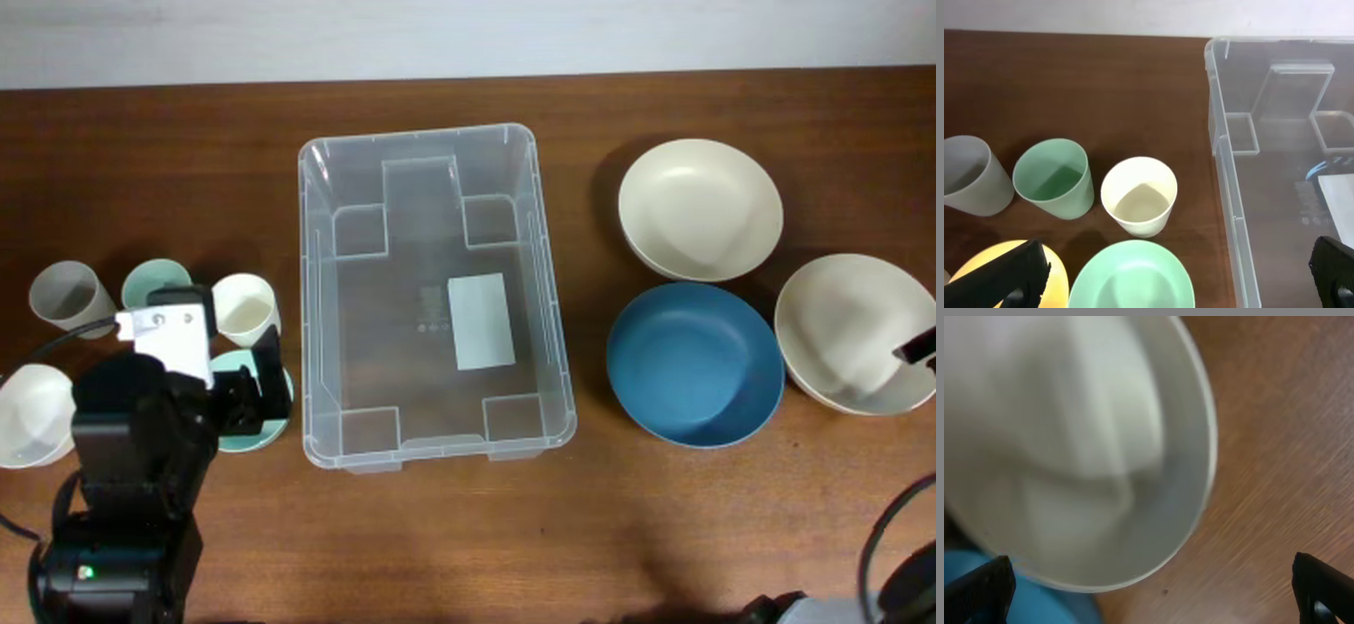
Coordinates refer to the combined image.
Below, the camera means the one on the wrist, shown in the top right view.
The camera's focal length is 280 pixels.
- horizontal and vertical end effector correction for the yellow bowl seen at (1056,280): 5.2 inches to the left and 7.0 inches down.
- fingertip distance (the mint bowl seen at (1132,274)): 9.8 inches.
- forward fingertip travel left to the yellow bowl seen at (1056,280): 5.3 inches.
- the grey cup seen at (960,174) horizontal offset from tool tip: 10.7 inches to the left.
- tool tip to the grey cup seen at (960,174) along axis: 8.6 inches.
